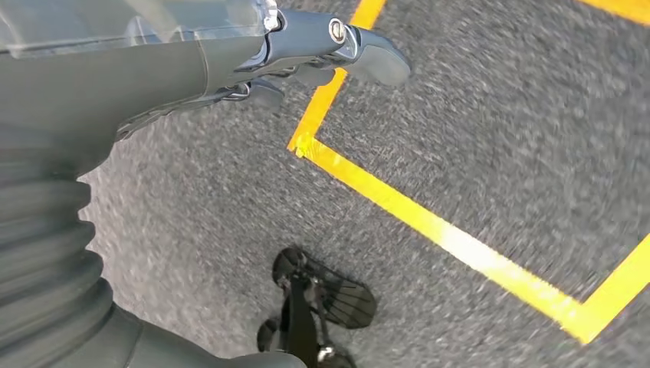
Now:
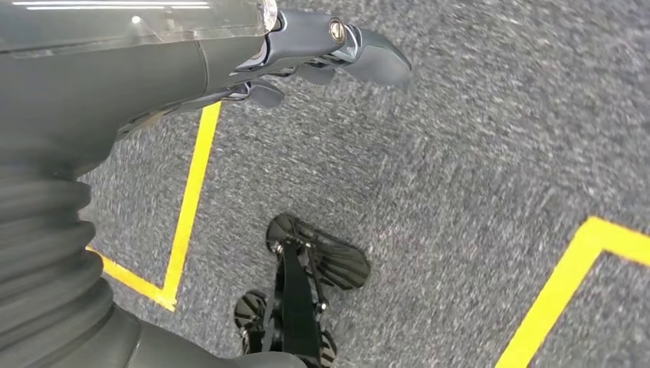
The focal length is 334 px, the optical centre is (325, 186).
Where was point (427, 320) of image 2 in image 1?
[436, 366]
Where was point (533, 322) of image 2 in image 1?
out of view
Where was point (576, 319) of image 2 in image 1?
out of view
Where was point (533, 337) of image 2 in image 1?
out of view
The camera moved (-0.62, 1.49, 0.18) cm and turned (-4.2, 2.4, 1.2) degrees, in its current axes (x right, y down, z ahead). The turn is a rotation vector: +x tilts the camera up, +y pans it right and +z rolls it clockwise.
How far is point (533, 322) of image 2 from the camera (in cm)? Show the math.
In image 1: out of view, so can't triangulate
Depth by eye ≈ 34.2 cm
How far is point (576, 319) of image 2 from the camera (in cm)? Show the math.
In image 1: out of view, so can't triangulate
Depth by eye ≈ 33.0 cm
